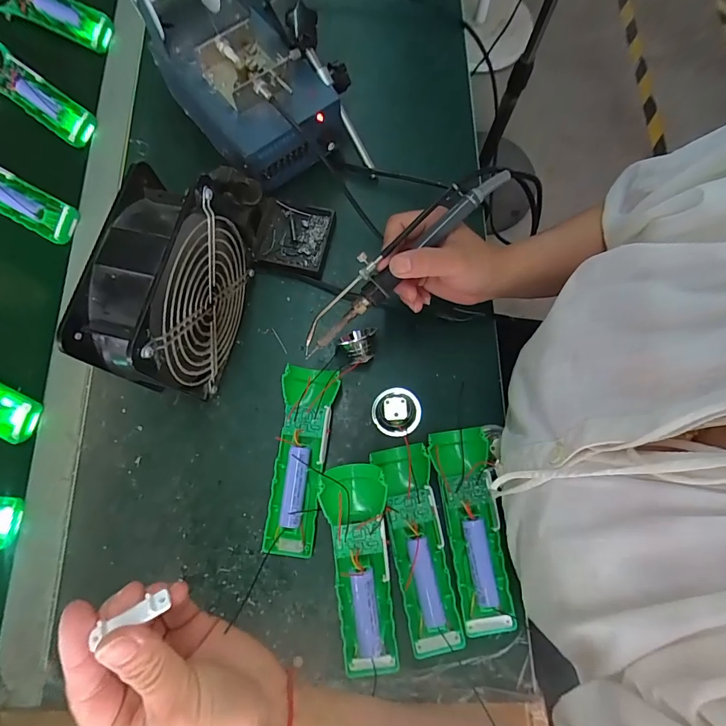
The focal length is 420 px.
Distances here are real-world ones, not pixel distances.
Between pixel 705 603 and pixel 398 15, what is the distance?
595mm

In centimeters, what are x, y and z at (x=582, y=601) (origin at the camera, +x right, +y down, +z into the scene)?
(12.7, 13.8, 24.1)

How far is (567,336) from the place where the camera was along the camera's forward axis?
0.945ft

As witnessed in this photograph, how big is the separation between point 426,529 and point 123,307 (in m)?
0.284

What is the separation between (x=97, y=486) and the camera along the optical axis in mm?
370

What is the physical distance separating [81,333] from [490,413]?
1.089 ft

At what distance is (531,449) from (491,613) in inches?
5.90

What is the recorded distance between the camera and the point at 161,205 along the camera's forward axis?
0.977 ft

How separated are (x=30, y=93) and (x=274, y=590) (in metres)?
0.525

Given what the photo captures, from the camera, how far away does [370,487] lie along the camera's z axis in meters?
0.334

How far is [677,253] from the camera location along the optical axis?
23.5 cm

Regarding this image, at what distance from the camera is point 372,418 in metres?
0.392

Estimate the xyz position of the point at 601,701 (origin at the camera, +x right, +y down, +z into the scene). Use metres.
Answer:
(0.133, 0.188, 0.232)

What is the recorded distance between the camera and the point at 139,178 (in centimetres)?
29.1

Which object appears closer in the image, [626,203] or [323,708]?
[323,708]

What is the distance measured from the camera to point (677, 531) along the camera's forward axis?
19.3cm

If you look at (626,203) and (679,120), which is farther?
(679,120)

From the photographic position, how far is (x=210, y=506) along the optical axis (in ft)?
1.219

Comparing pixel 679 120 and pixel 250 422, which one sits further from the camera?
pixel 679 120

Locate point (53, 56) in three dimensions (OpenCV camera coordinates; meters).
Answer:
(-0.420, -0.415, 0.566)

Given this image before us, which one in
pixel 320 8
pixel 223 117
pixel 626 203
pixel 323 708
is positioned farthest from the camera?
pixel 320 8

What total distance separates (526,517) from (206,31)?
1.578ft

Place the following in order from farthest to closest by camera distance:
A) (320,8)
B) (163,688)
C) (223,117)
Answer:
(320,8), (223,117), (163,688)
